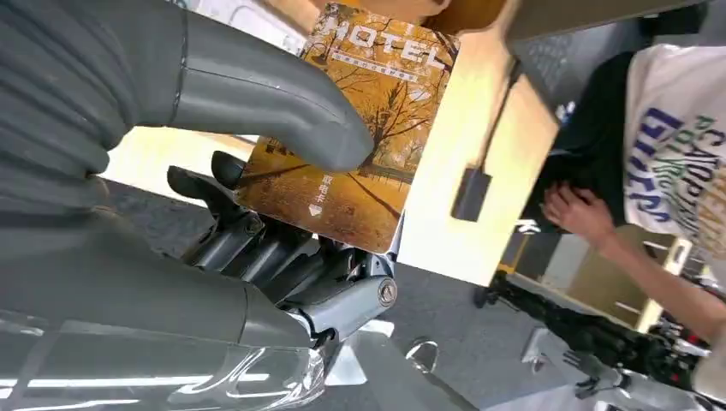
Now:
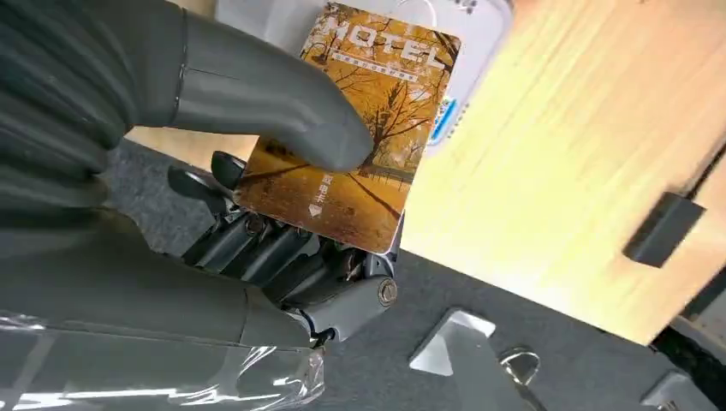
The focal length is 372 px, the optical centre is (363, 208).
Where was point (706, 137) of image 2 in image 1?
[479, 129]
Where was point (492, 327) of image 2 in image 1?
[391, 326]
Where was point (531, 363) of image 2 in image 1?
[431, 351]
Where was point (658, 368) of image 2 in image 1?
[527, 328]
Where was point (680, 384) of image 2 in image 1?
[544, 336]
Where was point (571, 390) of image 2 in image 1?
[468, 366]
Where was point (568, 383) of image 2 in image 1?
[464, 361]
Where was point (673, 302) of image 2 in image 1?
[495, 249]
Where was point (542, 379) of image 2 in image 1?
[444, 363]
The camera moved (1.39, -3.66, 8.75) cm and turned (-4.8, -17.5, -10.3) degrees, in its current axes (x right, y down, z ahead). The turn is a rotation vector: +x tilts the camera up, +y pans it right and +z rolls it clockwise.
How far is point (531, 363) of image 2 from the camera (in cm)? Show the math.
In image 1: (431, 351)
Lens distortion: small
Corrected for the turn = (431, 351) rotated by (4.8, 17.5, 10.3) degrees = (527, 349)
Shift in y = 349 − 363 = -14 px
Pixels from centre = 349 − 208 = 141 px
Depth = (focal length × move down − pixels from centre × move ahead) / shift = (372 × (-3.66) − 141 × 8.75) / (-14) = (-1361.52 − 1233.75) / (-14) = -2595.27 / (-14) = 185.4 cm
